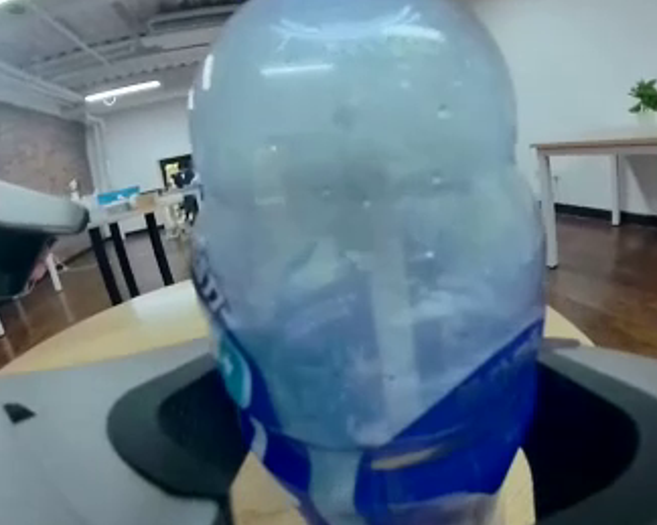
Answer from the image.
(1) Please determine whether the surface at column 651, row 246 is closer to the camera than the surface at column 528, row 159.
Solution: yes
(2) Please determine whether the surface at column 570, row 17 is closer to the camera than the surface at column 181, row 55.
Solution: yes
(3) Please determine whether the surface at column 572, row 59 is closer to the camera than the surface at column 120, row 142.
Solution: yes
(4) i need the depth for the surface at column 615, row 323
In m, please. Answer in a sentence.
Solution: From the lens, the surface at column 615, row 323 is about 0.98 meters away.
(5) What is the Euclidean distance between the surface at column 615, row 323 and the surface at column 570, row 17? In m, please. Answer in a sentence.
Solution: Measured in 3D, the distance from the surface at column 615, row 323 to the surface at column 570, row 17 is 2.19 meters.
